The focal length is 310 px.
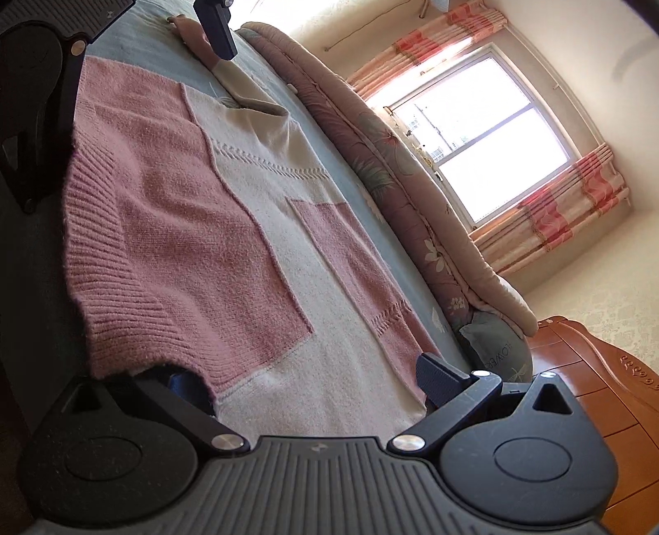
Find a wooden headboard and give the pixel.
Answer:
(597, 370)

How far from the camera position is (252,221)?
9.12 inches

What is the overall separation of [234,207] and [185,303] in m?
0.104

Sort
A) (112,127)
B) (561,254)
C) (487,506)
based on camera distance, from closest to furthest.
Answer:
(487,506)
(112,127)
(561,254)

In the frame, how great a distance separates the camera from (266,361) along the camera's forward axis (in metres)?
0.170

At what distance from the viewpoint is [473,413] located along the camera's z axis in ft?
0.220

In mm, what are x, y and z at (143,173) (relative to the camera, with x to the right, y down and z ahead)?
(-111, -68, 161)

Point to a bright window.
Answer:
[486, 131]

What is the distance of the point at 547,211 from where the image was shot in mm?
2004

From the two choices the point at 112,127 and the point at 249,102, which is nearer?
the point at 112,127

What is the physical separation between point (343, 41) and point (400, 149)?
6.688ft

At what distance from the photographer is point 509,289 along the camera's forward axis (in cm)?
99.0

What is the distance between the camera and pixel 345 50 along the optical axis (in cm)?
223.2

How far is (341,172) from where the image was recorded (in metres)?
0.752

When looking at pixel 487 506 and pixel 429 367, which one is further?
pixel 429 367

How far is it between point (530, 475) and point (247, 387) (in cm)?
13.5

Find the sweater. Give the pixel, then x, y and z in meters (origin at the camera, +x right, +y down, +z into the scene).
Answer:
(231, 230), at (-0.062, -0.037, 0.206)

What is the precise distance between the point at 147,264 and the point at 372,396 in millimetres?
204

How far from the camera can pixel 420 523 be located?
0.034 metres

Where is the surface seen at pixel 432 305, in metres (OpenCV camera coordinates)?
(0.316, 0.063, 0.823)
